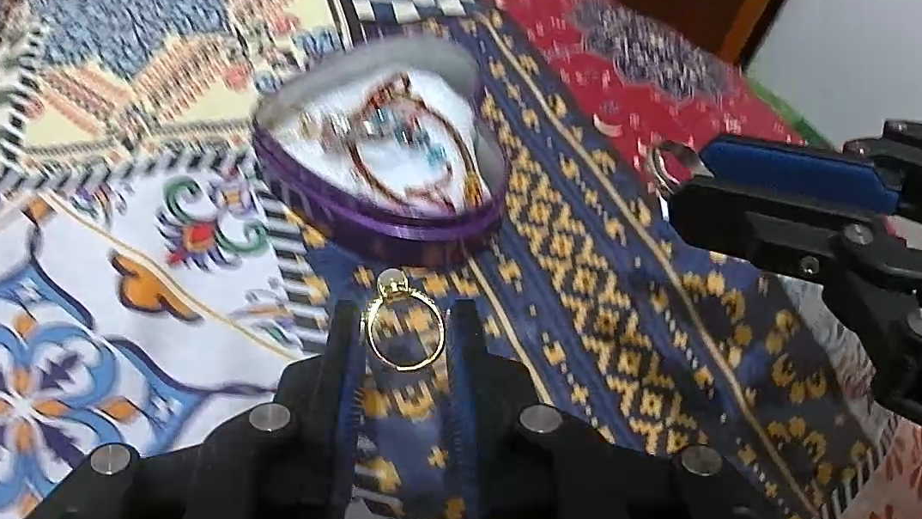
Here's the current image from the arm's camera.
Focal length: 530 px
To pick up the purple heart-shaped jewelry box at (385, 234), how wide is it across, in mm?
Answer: approx. 87mm
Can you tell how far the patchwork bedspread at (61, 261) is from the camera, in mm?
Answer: approx. 159mm
